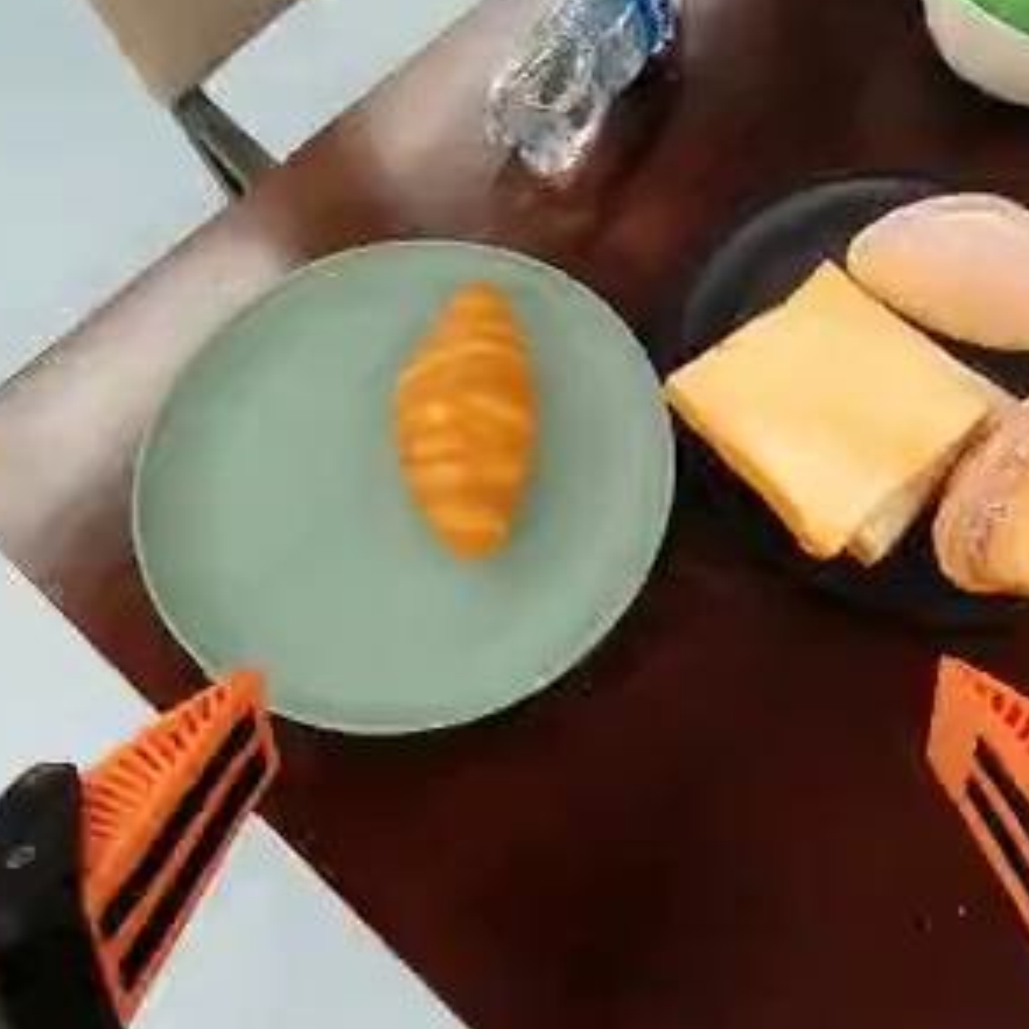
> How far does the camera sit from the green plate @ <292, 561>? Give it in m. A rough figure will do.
Approximately 0.40 m
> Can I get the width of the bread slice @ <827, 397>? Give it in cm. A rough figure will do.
Approximately 12 cm
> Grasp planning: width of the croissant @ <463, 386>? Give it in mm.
Approximately 63 mm
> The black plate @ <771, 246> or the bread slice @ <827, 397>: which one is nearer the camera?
The bread slice
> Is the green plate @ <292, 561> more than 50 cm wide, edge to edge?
No
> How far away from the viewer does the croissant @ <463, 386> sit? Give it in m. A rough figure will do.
Approximately 0.39 m
